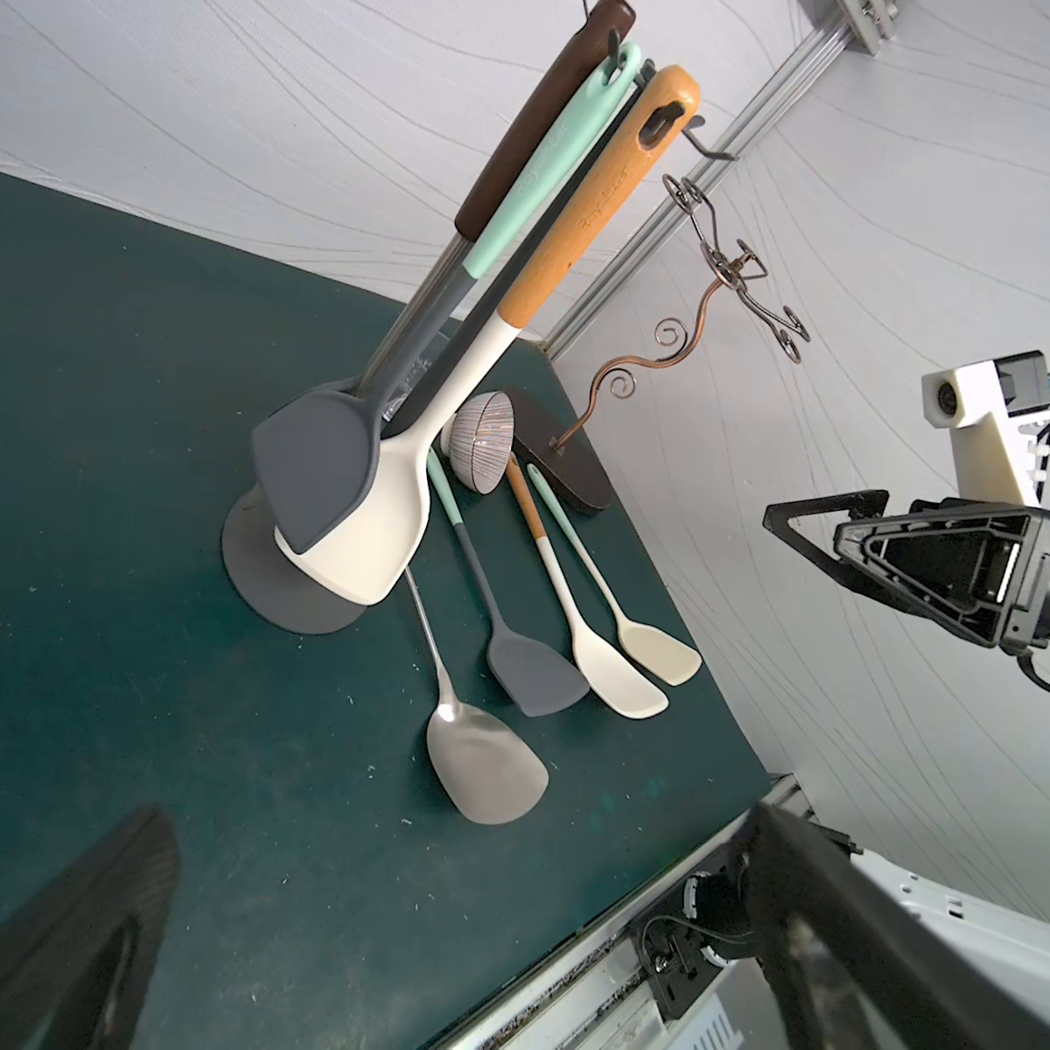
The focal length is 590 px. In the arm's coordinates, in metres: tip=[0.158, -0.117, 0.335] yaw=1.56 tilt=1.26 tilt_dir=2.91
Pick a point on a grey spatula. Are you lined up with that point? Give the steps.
Grey spatula: pixel (314, 479)
Going straight down, the gripper lands at: (93, 993)
Error right in the image: about 0.019 m
Error up in the image: about 0.241 m
Image right, in the arm's axes = (cos(yaw), sin(yaw)) = (cos(1.56), sin(1.56)) = (0.011, 1.000)
Image up, in the arm's axes = (-sin(yaw), cos(yaw)) = (-1.000, 0.011)
Move = error right * image right + error up * image up = 0.019 * (0.011, 1.000) + 0.241 * (-1.000, 0.011) = (-0.241, 0.022) m
Goal = tip + move = (0.158, -0.117) + (-0.241, 0.022) = (-0.083, -0.095) m
Distance to move = sqrt((-0.241)^2 + 0.022^2) = 0.242 m
Lined up (within 0.02 m)? 0.242 >= 0.02, so no
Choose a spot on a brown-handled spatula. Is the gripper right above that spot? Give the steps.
Brown-handled spatula: pixel (537, 120)
Going straight down, the gripper lands at: (93, 993)
Error right in the image: about 0.024 m
Error up in the image: about 0.279 m
Image right, in the arm's axes = (cos(yaw), sin(yaw)) = (cos(1.56), sin(1.56)) = (0.011, 1.000)
Image up, in the arm's axes = (-sin(yaw), cos(yaw)) = (-1.000, 0.011)
Move = error right * image right + error up * image up = 0.024 * (0.011, 1.000) + 0.279 * (-1.000, 0.011) = (-0.279, 0.027) m
Goal = tip + move = (0.158, -0.117) + (-0.279, 0.027) = (-0.121, -0.090) m
Distance to move = sqrt((-0.279)^2 + 0.027^2) = 0.280 m
Lined up (within 0.02 m)? 0.280 >= 0.02, so no
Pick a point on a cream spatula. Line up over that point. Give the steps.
Cream spatula: pixel (367, 544)
Going straight down, the gripper lands at: (93, 993)
Error right in the image: about 0.066 m
Error up in the image: about 0.218 m
Image right, in the arm's axes = (cos(yaw), sin(yaw)) = (cos(1.56), sin(1.56)) = (0.011, 1.000)
Image up, in the arm's axes = (-sin(yaw), cos(yaw)) = (-1.000, 0.011)
Move = error right * image right + error up * image up = 0.066 * (0.011, 1.000) + 0.218 * (-1.000, 0.011) = (-0.217, 0.068) m
Goal = tip + move = (0.158, -0.117) + (-0.217, 0.068) = (-0.059, -0.049) m
Distance to move = sqrt((-0.217)^2 + 0.068^2) = 0.227 m
Lined up before moving (within 0.02 m)? 0.227 >= 0.02, so no
